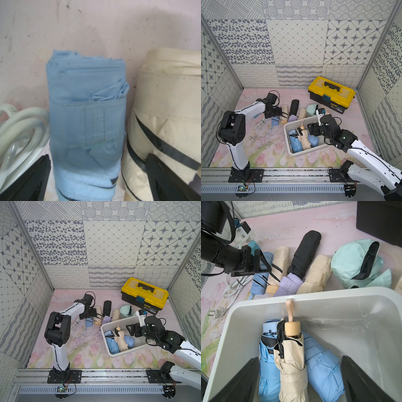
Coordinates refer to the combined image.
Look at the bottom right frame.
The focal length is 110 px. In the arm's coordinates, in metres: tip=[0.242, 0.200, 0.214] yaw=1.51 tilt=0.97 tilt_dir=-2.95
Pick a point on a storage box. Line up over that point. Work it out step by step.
Storage box: at (331, 294)
Spot straight below the gripper: (325, 361)
Error right in the image ≈ 0.031 m
Error up in the image ≈ 0.084 m
Image right, in the arm's axes = (cos(yaw), sin(yaw)) = (cos(1.51), sin(1.51)) = (0.061, 0.998)
Image up, in the arm's axes = (-sin(yaw), cos(yaw)) = (-0.998, 0.061)
Move = error right × image right + error up × image up = 0.031 × (0.061, 0.998) + 0.084 × (-0.998, 0.061) = (-0.082, 0.036) m
Target = tip + move = (0.242, 0.200) + (-0.082, 0.036) = (0.160, 0.236) m
Distance to move = √((-0.082)² + 0.036²) = 0.090 m
Lined up before moving (within 0.02 m)? 0.090 ≥ 0.02, so no
